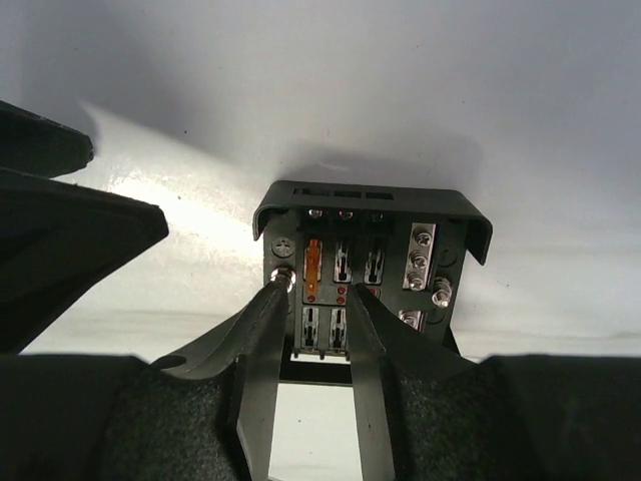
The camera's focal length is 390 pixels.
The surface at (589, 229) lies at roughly 176 millimeters from the camera.
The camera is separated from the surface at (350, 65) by 151 millimeters.
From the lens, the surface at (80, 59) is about 154 millimeters away.
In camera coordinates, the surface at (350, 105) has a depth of 158 millimeters.
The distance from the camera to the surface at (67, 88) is 159 millimeters.
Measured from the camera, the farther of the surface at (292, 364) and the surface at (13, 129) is the surface at (292, 364).
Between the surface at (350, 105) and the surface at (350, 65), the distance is 15 millimeters.
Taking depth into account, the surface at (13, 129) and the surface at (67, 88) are 30 millimeters apart.
